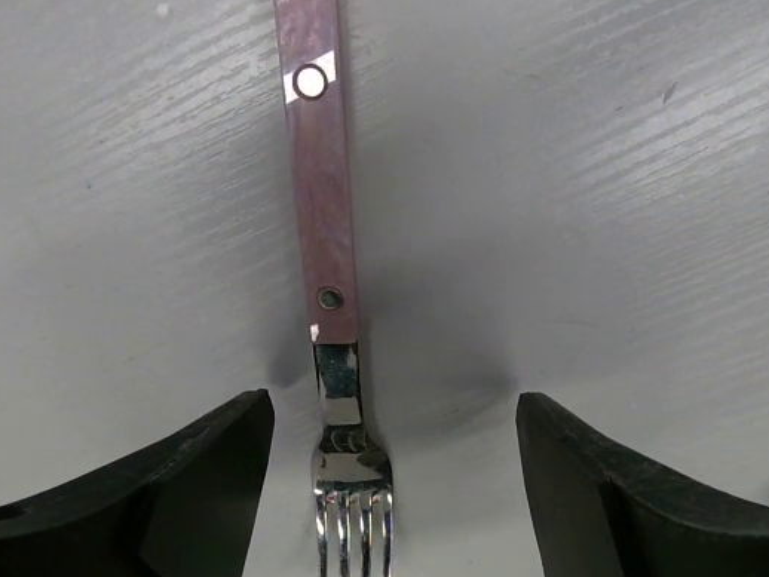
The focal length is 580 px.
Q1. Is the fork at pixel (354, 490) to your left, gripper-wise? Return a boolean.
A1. True

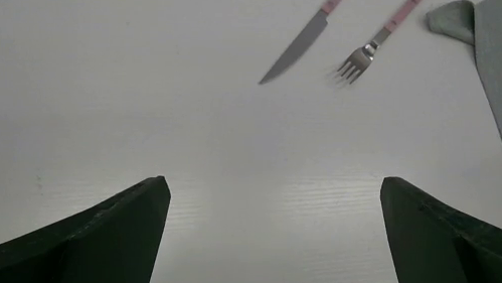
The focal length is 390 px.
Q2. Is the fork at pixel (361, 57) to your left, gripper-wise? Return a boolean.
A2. False

